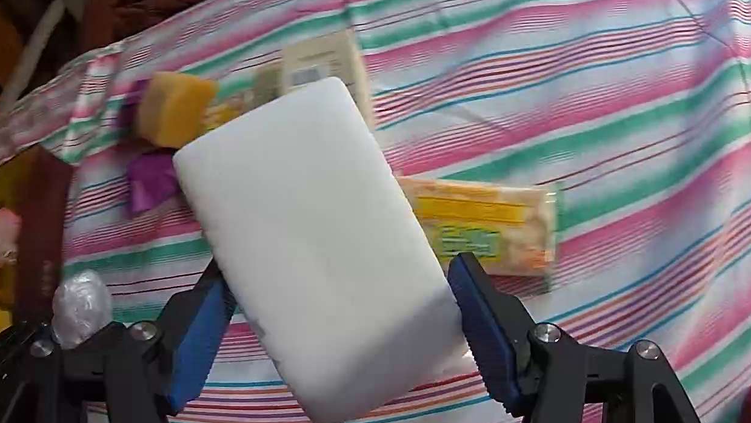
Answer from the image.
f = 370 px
required jaw opening for the white block at 320,246 (millimetres): 57
the white block at 320,246 depth value (millimetres): 102
